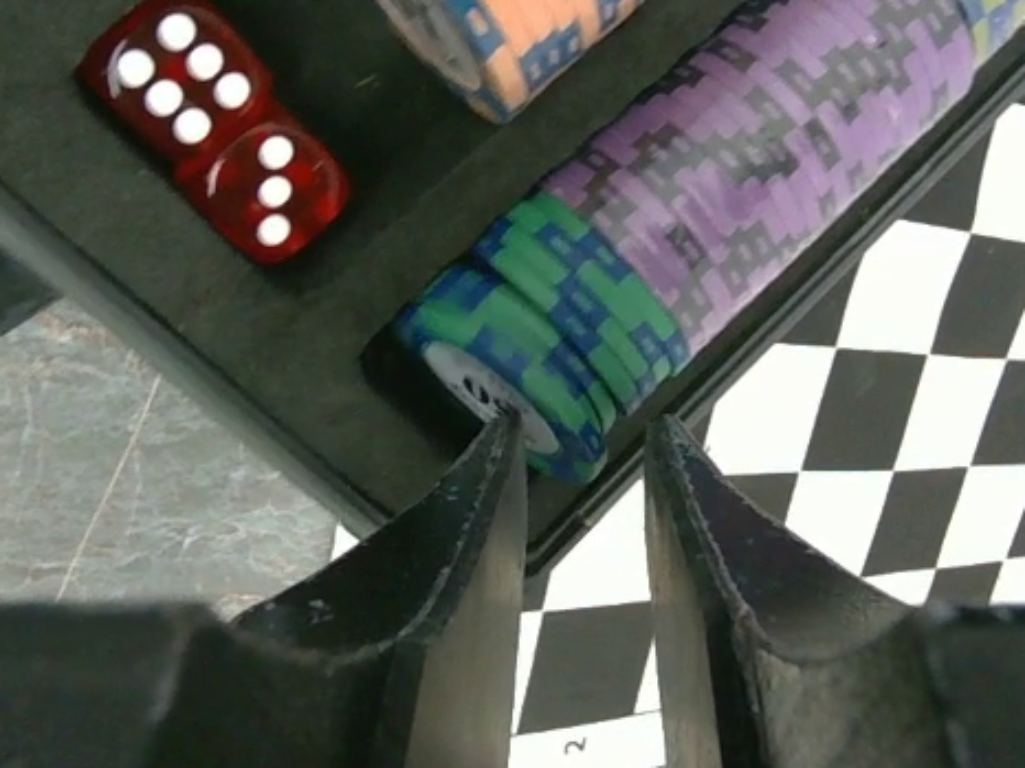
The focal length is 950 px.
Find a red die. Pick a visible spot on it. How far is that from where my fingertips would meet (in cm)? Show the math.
Where the fingertips would meet: pixel (585, 431), depth ≈ 15.0 cm
Red die: pixel (267, 190), depth ≈ 12.8 cm
Ahead = object depth - fingertip depth = 12.8 - 15.0 = -2.2 cm
Right of the fingertips ≈ -4.3 cm
Down from the fingertips ≈ -3.5 cm
Total distance = sqrt(ahead^2 + right^2 + down^2) = sqrt((-2.2)^2 + (-4.3)^2 + (-3.5)^2) = 6.0 cm
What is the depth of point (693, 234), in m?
0.140
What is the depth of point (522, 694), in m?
0.244
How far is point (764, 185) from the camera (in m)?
0.142
